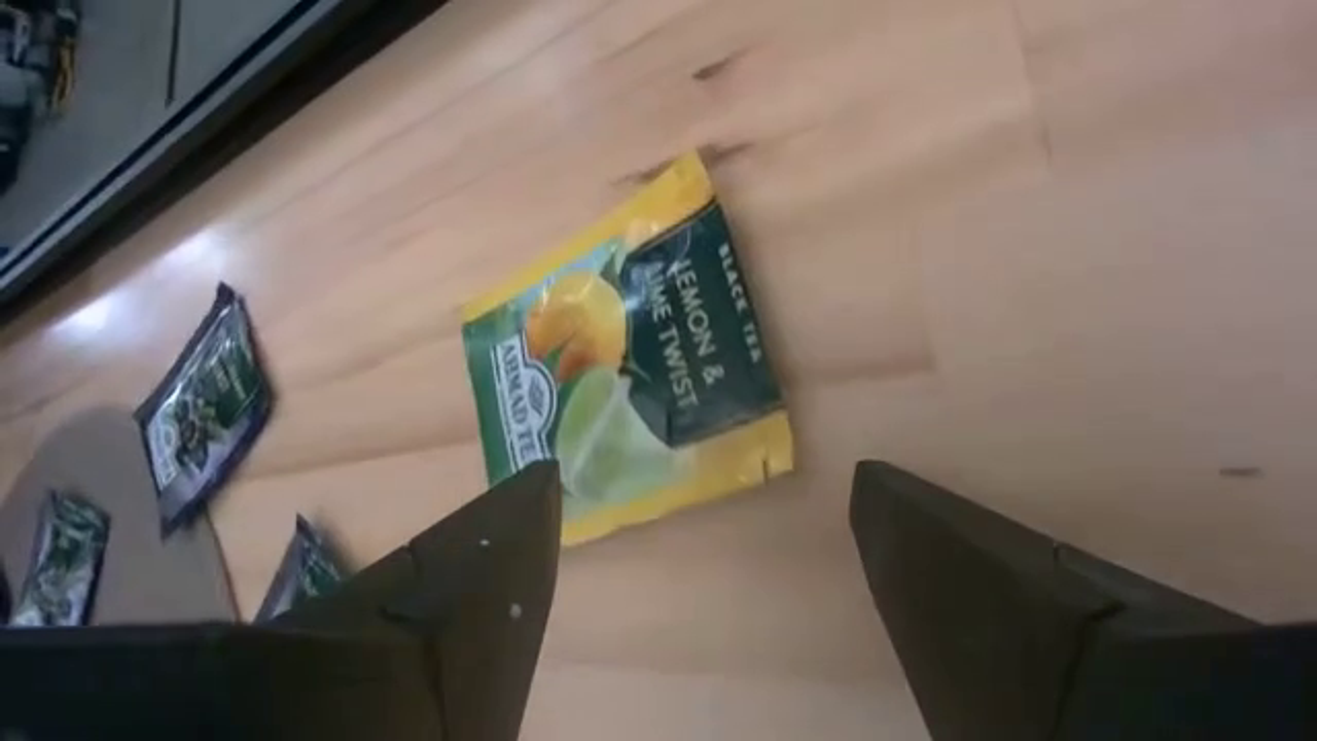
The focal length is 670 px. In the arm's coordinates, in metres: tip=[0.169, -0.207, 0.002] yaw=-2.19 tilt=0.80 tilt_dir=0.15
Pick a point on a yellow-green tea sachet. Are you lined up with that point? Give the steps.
Yellow-green tea sachet: at (626, 381)
Where the gripper would land, going straight down: (757, 488)
Gap right in the image ≈ -0.029 m
Gap up in the image ≈ 0.021 m
Image right, in the arm's axes = (cos(yaw), sin(yaw)) = (cos(-2.19), sin(-2.19)) = (-0.580, -0.814)
Image up, in the arm's axes = (-sin(yaw), cos(yaw)) = (0.814, -0.580)
Move = gap right × image right + gap up × image up = -0.029 × (-0.580, -0.814) + 0.021 × (0.814, -0.580) = (0.034, 0.011) m
Target = tip + move = (0.169, -0.207) + (0.034, 0.011) = (0.203, -0.196) m
Distance to move = √(0.034² + 0.011²) = 0.036 m
Lined up (within 0.02 m)? 0.036 ≥ 0.02, so no
